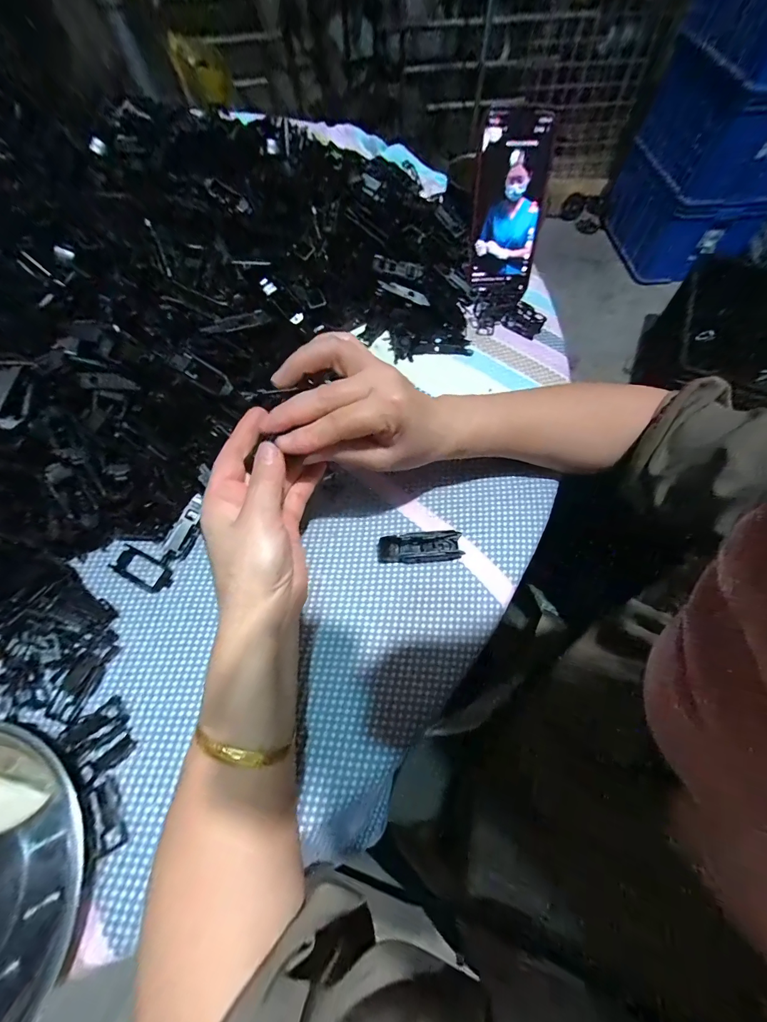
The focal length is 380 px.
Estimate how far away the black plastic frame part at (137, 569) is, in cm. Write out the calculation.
Edge pixels: (118, 555), (170, 586)
True size ≈ 4.9 cm
Size in pixels = √((170 − 118)² + (586 − 555)²) = 61 px
Depth = focal length × true size ÷ size in pixels = 380 × 4.9 ÷ 61 = 30.5 cm
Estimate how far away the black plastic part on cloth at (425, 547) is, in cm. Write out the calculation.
Edge pixels: (377, 551), (458, 544)
True size ≈ 6.7 cm
Size in pixels = √((458 − 377)² + (551 − 544)²) = 81 px
Depth = focal length × true size ÷ size in pixels = 380 × 6.7 ÷ 81 = 31.4 cm
